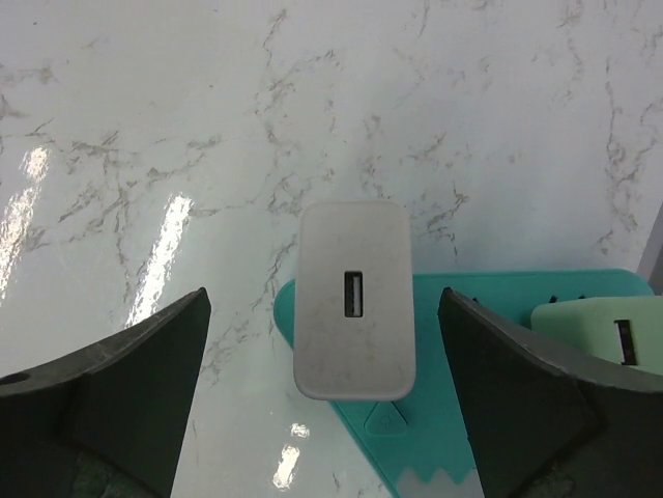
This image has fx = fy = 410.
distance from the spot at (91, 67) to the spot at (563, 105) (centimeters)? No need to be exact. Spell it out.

twenty-three centimetres

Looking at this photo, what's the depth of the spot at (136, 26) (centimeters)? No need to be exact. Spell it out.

twenty centimetres

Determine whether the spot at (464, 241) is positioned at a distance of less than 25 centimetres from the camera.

yes

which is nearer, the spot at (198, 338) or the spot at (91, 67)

the spot at (198, 338)

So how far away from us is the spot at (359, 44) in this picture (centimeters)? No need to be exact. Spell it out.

twenty centimetres

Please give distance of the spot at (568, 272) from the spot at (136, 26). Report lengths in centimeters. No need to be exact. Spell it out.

twenty-three centimetres

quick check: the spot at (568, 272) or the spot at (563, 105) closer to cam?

the spot at (568, 272)

